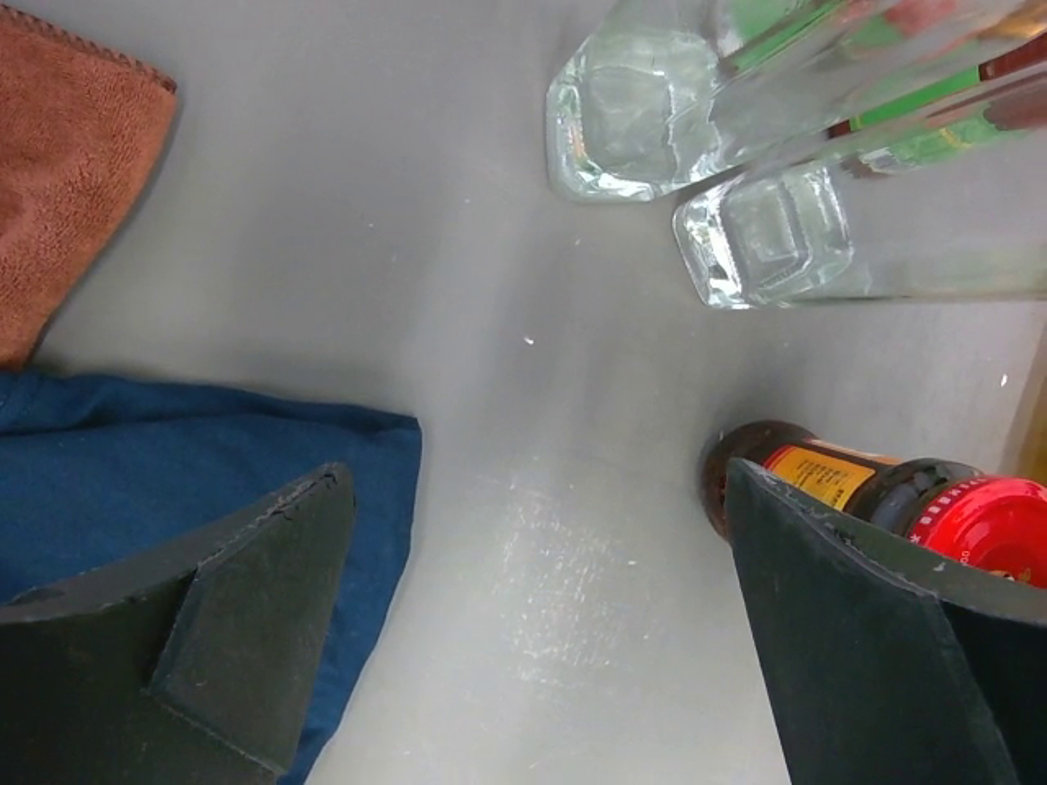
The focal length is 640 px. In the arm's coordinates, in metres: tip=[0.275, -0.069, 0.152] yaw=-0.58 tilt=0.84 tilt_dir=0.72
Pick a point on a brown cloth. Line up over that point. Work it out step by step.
Brown cloth: at (85, 110)
Going straight down, the gripper lands at: (451, 416)
Offset right in the picture ≈ -0.128 m
Offset up in the picture ≈ 0.111 m
Picture right, in the arm's axes = (cos(yaw), sin(yaw)) = (cos(-0.58), sin(-0.58)) = (0.836, -0.548)
Picture up, in the arm's axes = (-sin(yaw), cos(yaw)) = (0.548, 0.836)
Move = offset right × picture right + offset up × picture up = -0.128 × (0.836, -0.548) + 0.111 × (0.548, 0.836) = (-0.046, 0.163) m
New position = tip + move = (0.275, -0.069) + (-0.046, 0.163) = (0.229, 0.094) m
Distance to move = √((-0.046)² + 0.163²) = 0.169 m
Lined up already (within 0.02 m)? 0.169 ≥ 0.02, so no
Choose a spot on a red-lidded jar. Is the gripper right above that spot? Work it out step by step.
Red-lidded jar: at (979, 519)
Going straight down, the gripper lands at: (451, 416)
Offset right in the picture ≈ 0.138 m
Offset up in the picture ≈ -0.022 m
Picture right, in the arm's axes = (cos(yaw), sin(yaw)) = (cos(-0.58), sin(-0.58)) = (0.836, -0.548)
Picture up, in the arm's axes = (-sin(yaw), cos(yaw)) = (0.548, 0.836)
Move = offset right × picture right + offset up × picture up = 0.138 × (0.836, -0.548) + (-0.022) × (0.548, 0.836) = (0.103, -0.094) m
New position = tip + move = (0.275, -0.069) + (0.103, -0.094) = (0.378, -0.163) m
Distance to move = √(0.103² + (-0.094)²) = 0.139 m
Lined up (within 0.02 m)? 0.139 ≥ 0.02, so no
